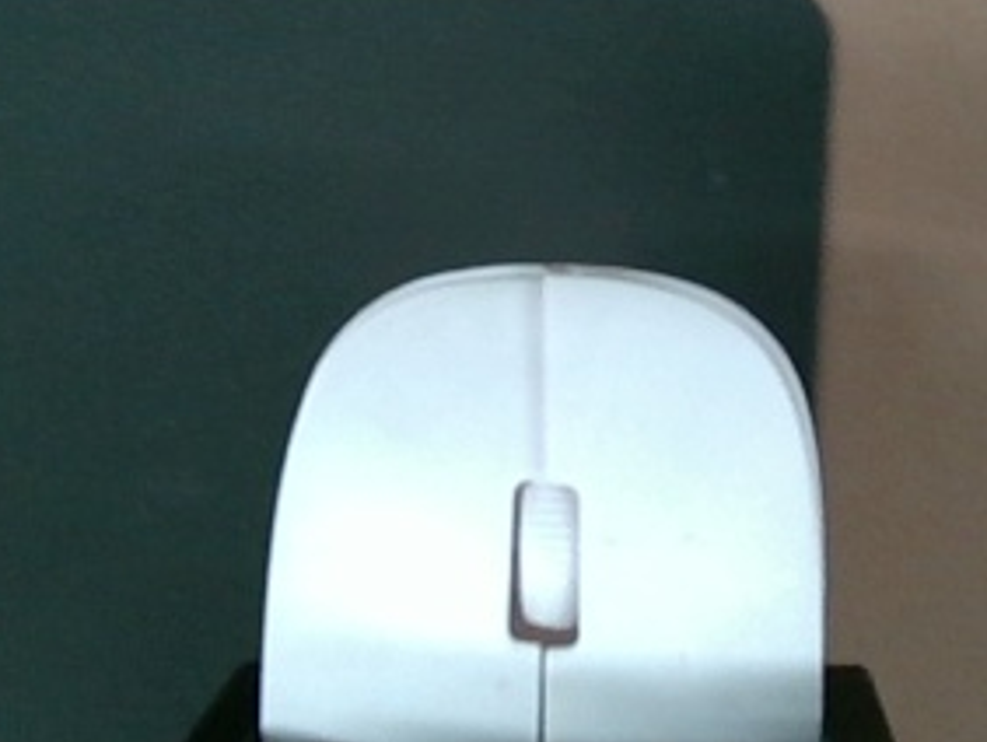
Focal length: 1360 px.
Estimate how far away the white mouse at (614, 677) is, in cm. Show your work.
Actual size ≈ 5.5 cm
Opposite edges: (264, 677), (820, 677)
Size in pixels = 820 - 264 = 556 px
Distance = focal length · actual size / size in pixels = 1360 · 5.5 / 556 = 13.5 cm
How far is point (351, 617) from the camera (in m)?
0.13
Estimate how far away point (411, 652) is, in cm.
13.2
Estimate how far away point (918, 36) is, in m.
0.22
